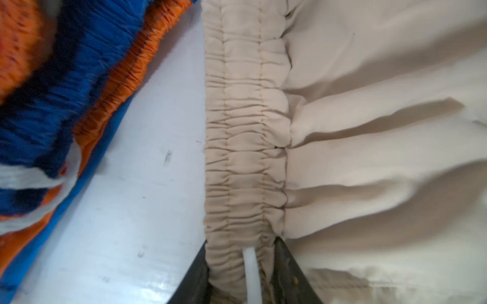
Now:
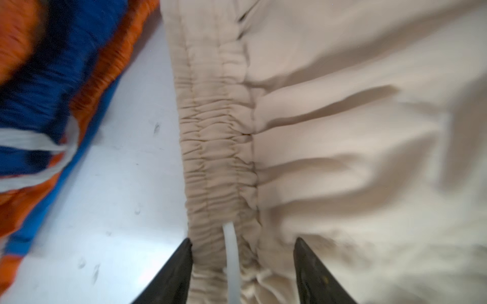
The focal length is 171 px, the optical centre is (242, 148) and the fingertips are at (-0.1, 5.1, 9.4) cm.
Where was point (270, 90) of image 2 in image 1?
[311, 98]
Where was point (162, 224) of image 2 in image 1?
[167, 268]
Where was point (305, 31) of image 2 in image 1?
[355, 32]
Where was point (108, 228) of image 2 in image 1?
[107, 272]
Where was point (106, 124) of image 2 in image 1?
[112, 151]
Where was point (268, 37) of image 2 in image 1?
[314, 38]
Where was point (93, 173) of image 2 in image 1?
[93, 207]
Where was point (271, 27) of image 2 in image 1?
[318, 26]
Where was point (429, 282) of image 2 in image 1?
out of view
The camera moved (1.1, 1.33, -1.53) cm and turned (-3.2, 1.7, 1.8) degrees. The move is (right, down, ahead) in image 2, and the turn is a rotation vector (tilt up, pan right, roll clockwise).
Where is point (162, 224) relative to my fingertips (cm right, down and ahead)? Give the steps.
Match in image 1: (167, 268)
Lens distortion: small
With the camera's turn undone = (167, 268) rotated by (3.2, -1.7, -1.8) degrees = (167, 258)
Disparity in y = 258 - 224 = 34 px
Pixels from centre = 258 - 148 = 110 px
Depth = (focal length · move down - pixels from centre · move ahead) / disparity = (171 · 1.33 - 110 · (-1.53)) / 34 = (227.43 - (-168.3)) / 34 = 395.73 / 34 = 11.6 cm
Right of the camera ≈ -5.5 cm
Down from the camera ≈ 4.8 cm
From the fingertips = (right, down, depth) - fingertips = (-5.5, 4.8, 11.6) - (-0.1, 5.1, 9.4) = (-5.4, -0.3, 2.2) cm
Is that point where the fingertips would close? no
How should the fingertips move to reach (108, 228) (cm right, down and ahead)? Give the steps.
Match in image 1: (107, 272)
Lens distortion: small
With the camera's turn undone = (107, 272) rotated by (3.2, -1.7, -1.8) degrees = (108, 265)
Disparity in y = 265 - 228 = 37 px
Pixels from centre = 265 - 148 = 117 px
Depth = (focal length · move down - pixels from centre · move ahead) / disparity = (171 · 1.33 - 117 · (-1.53)) / 37 = (227.43 - (-179.01)) / 37 = 406.44 / 37 = 11.0 cm
Right of the camera ≈ -8.6 cm
Down from the camera ≈ 4.8 cm
From the fingertips = (right, down, depth) - fingertips = (-8.6, 4.8, 11.0) - (-0.1, 5.1, 9.4) = (-8.5, -0.3, 1.6) cm
Is that point where the fingertips would close? no
